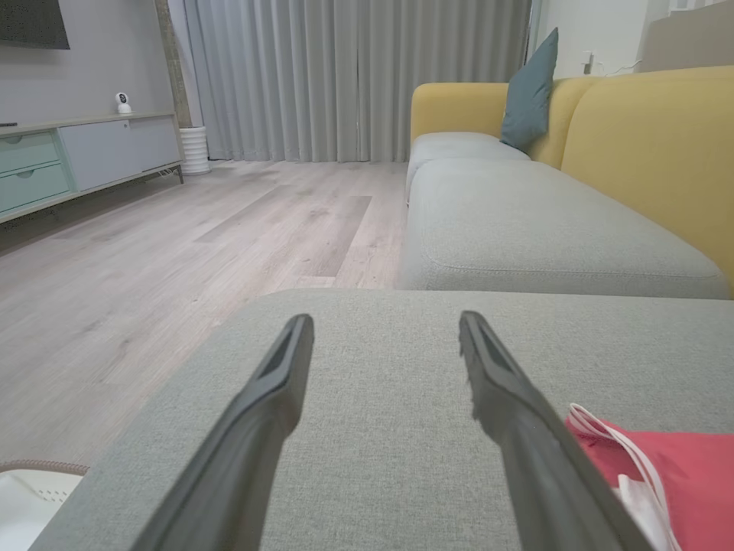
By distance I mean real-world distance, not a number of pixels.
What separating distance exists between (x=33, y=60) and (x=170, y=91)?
105.9cm

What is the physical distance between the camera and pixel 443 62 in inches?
132.60

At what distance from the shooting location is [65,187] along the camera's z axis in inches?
76.45

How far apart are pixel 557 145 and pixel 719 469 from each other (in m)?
1.646

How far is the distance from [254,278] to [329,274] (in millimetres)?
274

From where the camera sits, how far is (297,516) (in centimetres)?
22.3

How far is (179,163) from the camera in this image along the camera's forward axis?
2.878m

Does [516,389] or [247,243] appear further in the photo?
[247,243]

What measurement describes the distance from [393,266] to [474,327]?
135.8 centimetres

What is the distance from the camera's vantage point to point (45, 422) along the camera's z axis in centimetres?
78.8

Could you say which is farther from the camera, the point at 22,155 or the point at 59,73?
the point at 59,73

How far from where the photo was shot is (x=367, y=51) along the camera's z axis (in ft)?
11.142

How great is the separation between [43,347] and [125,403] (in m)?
0.422

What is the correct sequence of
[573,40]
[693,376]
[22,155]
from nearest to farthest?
[693,376]
[22,155]
[573,40]

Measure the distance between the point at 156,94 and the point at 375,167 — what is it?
1.856 meters

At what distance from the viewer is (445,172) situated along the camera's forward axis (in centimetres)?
127.6

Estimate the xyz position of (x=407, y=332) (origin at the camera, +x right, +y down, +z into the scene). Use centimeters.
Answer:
(4.4, 6.0, 39.3)

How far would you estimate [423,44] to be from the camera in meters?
3.322

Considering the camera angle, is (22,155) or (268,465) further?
(22,155)

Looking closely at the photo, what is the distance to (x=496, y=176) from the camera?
1164mm

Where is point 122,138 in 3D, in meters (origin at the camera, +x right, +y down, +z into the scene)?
(-1.458, -0.821, 2.292)

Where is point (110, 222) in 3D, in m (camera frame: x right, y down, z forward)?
(-1.388, -0.288, 2.069)

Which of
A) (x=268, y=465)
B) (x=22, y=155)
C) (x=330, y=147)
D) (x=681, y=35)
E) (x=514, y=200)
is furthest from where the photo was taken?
(x=330, y=147)
